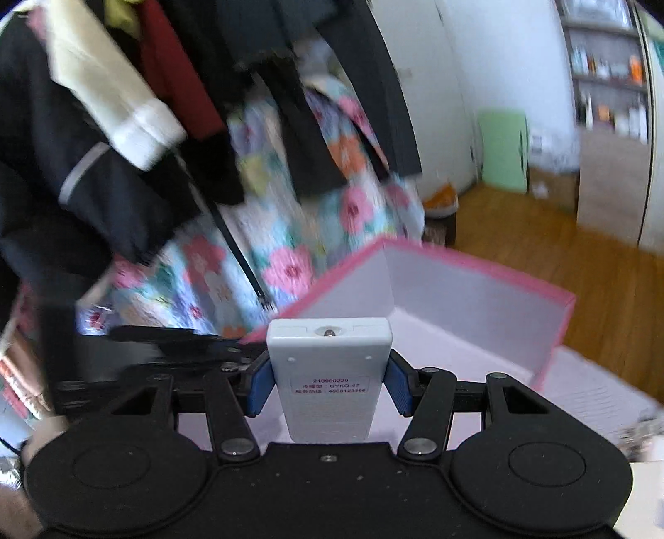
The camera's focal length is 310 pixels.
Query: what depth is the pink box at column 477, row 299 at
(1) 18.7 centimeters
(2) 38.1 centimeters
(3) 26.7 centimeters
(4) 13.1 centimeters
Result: (3)
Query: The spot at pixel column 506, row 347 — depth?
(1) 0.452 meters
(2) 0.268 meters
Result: (2)
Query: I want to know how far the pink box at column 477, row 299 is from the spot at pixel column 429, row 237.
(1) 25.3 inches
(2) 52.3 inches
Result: (2)
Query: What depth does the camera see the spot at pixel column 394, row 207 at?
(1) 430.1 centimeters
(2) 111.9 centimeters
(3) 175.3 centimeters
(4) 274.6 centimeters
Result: (2)
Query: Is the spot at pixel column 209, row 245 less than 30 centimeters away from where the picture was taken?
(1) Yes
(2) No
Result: (2)
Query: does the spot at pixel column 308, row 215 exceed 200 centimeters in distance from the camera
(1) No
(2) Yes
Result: (1)
